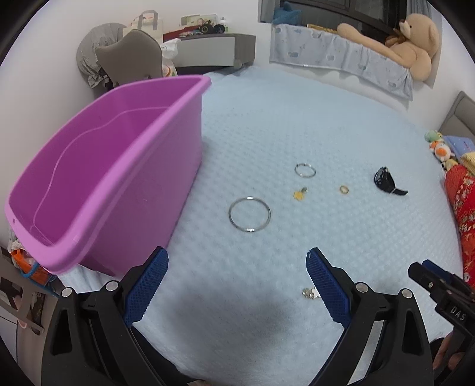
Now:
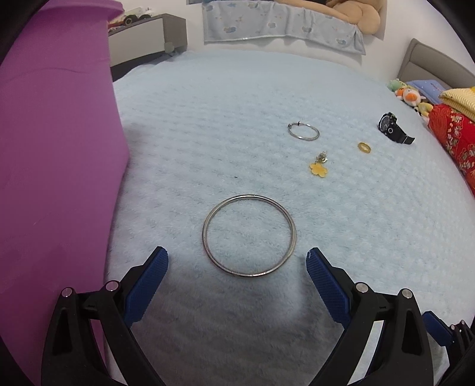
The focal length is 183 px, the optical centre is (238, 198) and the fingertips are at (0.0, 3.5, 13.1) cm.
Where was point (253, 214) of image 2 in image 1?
[255, 207]
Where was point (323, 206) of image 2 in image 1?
[290, 214]
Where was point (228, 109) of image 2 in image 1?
[265, 144]
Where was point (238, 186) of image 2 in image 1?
[253, 193]
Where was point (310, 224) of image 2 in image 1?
[278, 220]
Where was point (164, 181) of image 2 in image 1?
[218, 180]
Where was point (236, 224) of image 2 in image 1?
[245, 208]
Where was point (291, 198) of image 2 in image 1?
[275, 205]
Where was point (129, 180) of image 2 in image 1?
[200, 175]
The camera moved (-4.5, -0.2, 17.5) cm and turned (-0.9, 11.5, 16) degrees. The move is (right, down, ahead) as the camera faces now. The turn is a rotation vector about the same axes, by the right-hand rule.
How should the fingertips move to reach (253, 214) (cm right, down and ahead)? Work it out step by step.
Same point in image 1: (255, 207)
Lens distortion: small
With the camera's turn undone = (255, 207) rotated by (0.9, -11.5, -16) degrees = (220, 204)
Parallax in x = 220 − 253 = -33 px
Pixels from centre = 220 − 238 = -18 px
Depth = (focal length × move right − pixels from centre × move ahead) / parallax = (183 × (-4.5) − (-18) × 17.5) / (-33) = (-823.5 − (-315)) / (-33) = -508.5 / (-33) = 15.4 cm
Right of the camera = (x − centre x) × depth / focal length = (253 − 238) × 15.4 / 183 = 1.3 cm
Down from the camera = (y − centre y) × depth / focal length = (214 − 198) × 15.4 / 183 = 1.3 cm
Offset = (right, down, depth) − fingertips = (1.3, 1.3, 15.4) − (0.0, 3.5, 13.1) = (1.3, -2.2, 2.3) cm
Is that point where the fingertips would close? no
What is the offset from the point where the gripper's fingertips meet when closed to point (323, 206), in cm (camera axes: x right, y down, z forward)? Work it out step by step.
Same point in image 1: (290, 214)
Lens distortion: small
With the camera's turn undone = (290, 214) rotated by (0.9, -11.5, -16) degrees = (254, 201)
Parallax in x = 254 − 323 = -69 px
Pixels from centre = 254 − 238 = 16 px
Depth = (focal length × move right − pixels from centre × move ahead) / parallax = (183 × (-4.5) − 16 × 17.5) / (-69) = (-823.5 − 280) / (-69) = -1103.5 / (-69) = 16.0 cm
Right of the camera ≈ 8.2 cm
Down from the camera ≈ 0.8 cm
Offset = (right, down, depth) − fingertips = (8.2, 0.8, 16.0) − (0.0, 3.5, 13.1) = (8.2, -2.7, 2.9) cm
Is that point where the fingertips would close? no
